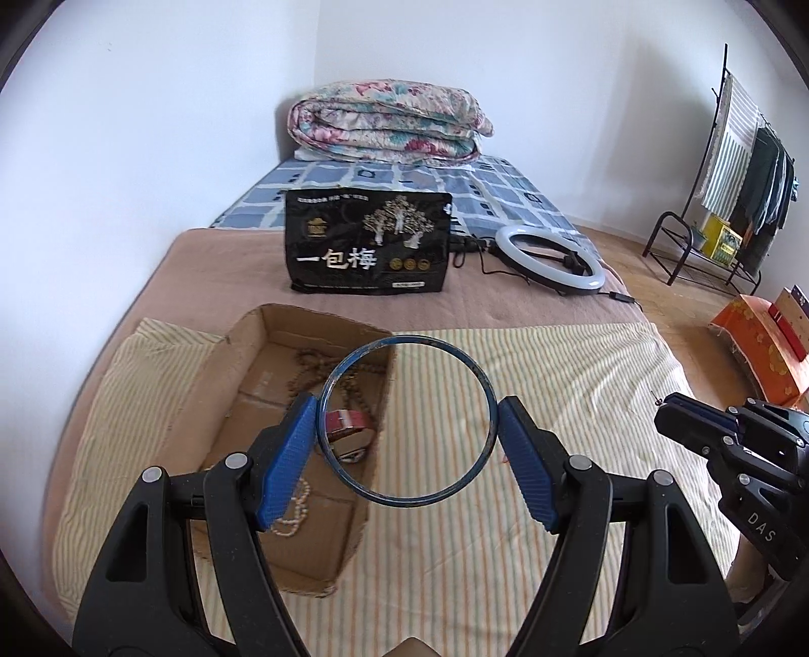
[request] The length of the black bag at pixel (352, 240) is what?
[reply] 23.0 cm.
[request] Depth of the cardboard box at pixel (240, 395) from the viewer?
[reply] 29.8 cm.
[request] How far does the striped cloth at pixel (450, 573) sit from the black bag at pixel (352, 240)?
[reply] 41.3 cm.
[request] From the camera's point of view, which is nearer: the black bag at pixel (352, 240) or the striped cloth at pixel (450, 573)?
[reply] The striped cloth.
